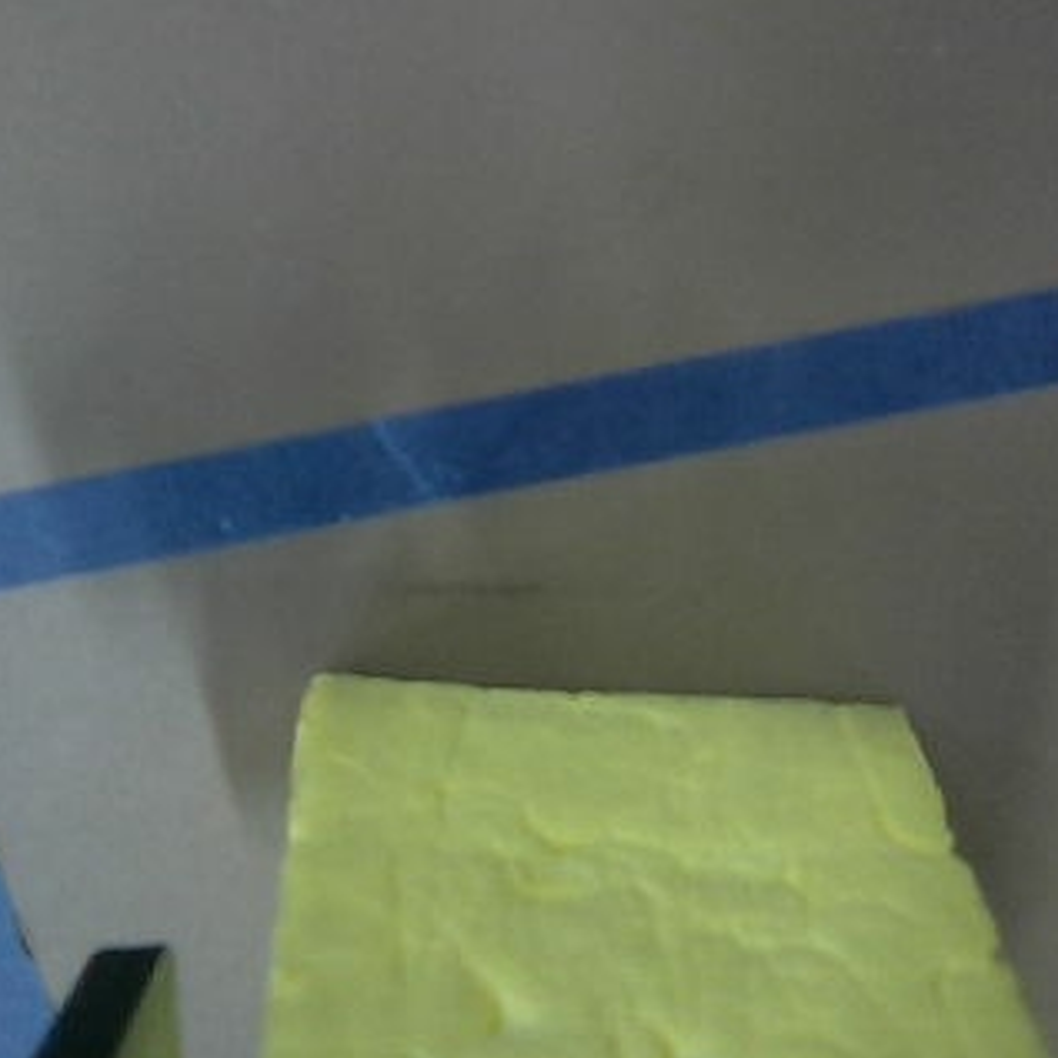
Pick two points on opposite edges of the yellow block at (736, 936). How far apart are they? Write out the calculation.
Physical size ≈ 6.3 cm
Edges: (278, 936), (996, 936)
Size in pixels = 996 - 278 = 718 px
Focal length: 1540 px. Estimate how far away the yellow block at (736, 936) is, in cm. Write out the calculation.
Depth = focal length · physical size / size in pixels = 1540 · 6.3 / 718 = 13.5 cm
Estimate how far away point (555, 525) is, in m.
0.154
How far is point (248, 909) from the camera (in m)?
0.170
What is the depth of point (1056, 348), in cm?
15.0
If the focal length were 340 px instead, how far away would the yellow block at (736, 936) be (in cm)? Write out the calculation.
Depth = focal length · physical size / size in pixels = 340 · 6.3 / 718 = 3.0 cm
